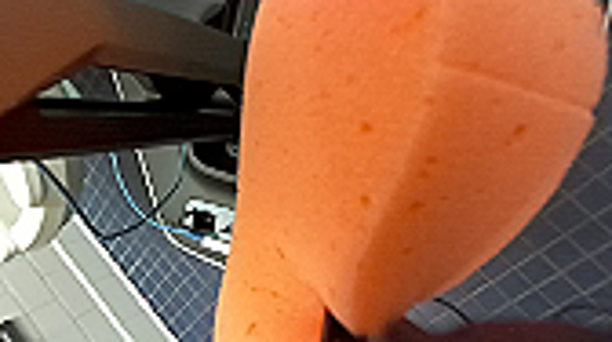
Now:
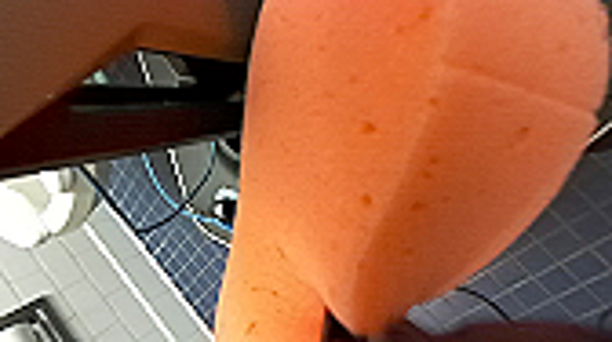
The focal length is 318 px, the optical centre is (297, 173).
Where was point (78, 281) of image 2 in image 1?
[47, 303]
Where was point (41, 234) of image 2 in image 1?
[9, 250]
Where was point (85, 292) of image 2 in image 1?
[54, 314]
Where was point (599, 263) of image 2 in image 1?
[547, 267]
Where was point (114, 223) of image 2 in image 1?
[89, 245]
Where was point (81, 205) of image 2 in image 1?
[52, 219]
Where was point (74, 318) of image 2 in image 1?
[41, 340]
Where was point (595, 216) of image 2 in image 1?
[541, 222]
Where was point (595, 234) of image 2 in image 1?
[542, 239]
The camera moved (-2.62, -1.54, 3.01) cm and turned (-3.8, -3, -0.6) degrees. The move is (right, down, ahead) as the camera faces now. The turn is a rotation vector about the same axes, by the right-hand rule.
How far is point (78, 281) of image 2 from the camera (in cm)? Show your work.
Match in image 1: (47, 303)
Lens distortion: small
Without the rotation = (47, 303) rotated by (3.8, 3, 0.6) degrees = (77, 272)
Parallax in y = 272 − 281 = -9 px, too small to triangulate
Depth by eye ≈ 90.1 cm
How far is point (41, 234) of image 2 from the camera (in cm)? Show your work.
Match in image 1: (9, 250)
Lens distortion: small
Without the rotation = (9, 250) rotated by (3.8, 3, 0.6) degrees = (41, 222)
Parallax in y = 222 − 234 = -12 px
Pixels from centre = 222 − 173 = 49 px
Depth = (focal length × move down − pixels from centre × move ahead) ÷ parallax = (318 × (-1.54) − 49 × 3.01) ÷ (-12) = (-489.72 − 147.49) ÷ (-12) = -637.21 ÷ (-12) = 53.1 cm
